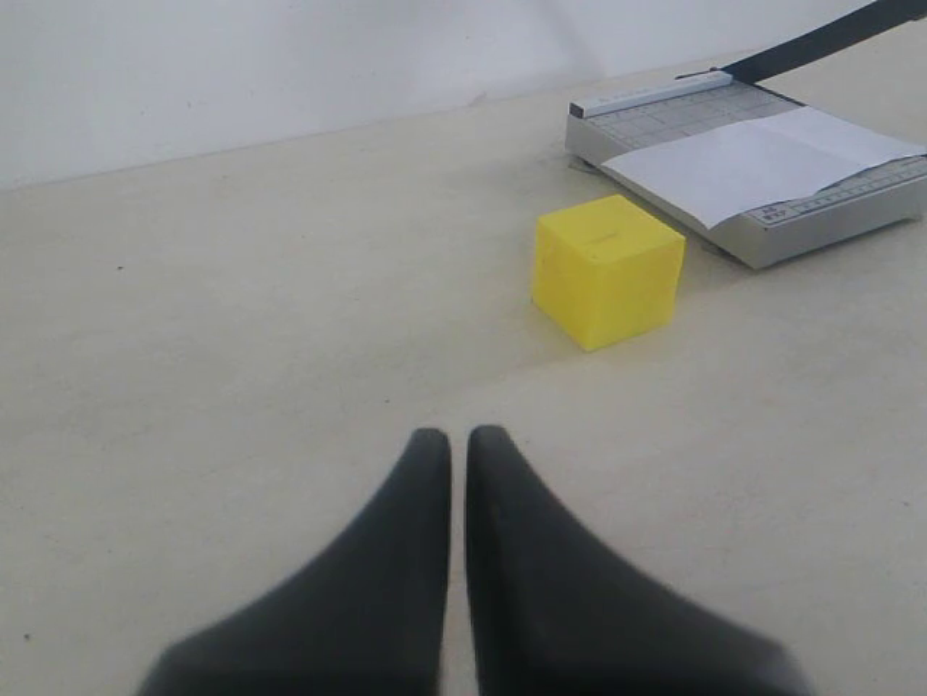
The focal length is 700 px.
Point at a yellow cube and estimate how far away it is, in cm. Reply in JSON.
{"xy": [607, 271], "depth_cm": 37.1}
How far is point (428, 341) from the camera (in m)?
0.413
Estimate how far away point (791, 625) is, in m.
0.273
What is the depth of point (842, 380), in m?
0.383
